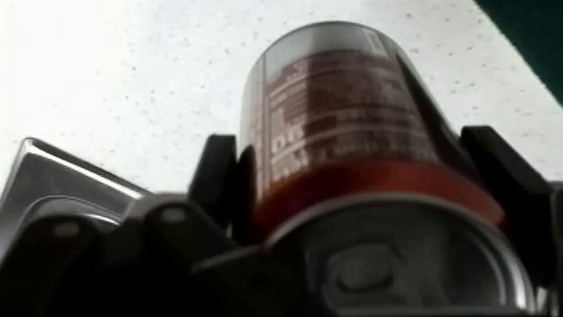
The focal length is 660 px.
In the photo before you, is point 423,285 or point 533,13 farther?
point 533,13

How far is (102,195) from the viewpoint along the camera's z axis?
16.99 inches

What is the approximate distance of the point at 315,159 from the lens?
0.12 metres

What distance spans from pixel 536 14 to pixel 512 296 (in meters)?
0.21

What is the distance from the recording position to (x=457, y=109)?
13.84 inches

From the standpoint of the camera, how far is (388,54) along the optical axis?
16.5 cm

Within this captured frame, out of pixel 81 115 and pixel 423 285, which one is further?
pixel 81 115

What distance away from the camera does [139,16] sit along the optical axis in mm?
353

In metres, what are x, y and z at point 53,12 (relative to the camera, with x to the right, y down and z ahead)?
(-0.131, -0.084, 0.362)

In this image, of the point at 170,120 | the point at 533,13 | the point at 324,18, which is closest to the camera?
the point at 533,13

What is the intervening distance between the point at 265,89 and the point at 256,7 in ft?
0.60

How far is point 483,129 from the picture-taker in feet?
0.54

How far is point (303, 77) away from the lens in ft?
0.50

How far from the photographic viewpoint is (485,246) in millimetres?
123

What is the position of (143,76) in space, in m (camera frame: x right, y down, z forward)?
(-0.081, -0.048, 0.377)

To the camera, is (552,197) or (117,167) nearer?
(552,197)

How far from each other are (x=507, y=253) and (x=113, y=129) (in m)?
0.32

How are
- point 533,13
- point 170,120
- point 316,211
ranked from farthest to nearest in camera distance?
1. point 170,120
2. point 533,13
3. point 316,211

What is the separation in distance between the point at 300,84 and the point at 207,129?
0.24 meters

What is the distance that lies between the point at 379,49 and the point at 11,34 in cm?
28.6

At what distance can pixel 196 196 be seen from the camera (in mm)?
130

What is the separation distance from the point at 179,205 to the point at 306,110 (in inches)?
1.38

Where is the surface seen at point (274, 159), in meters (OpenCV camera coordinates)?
(-0.001, 0.000, 0.132)
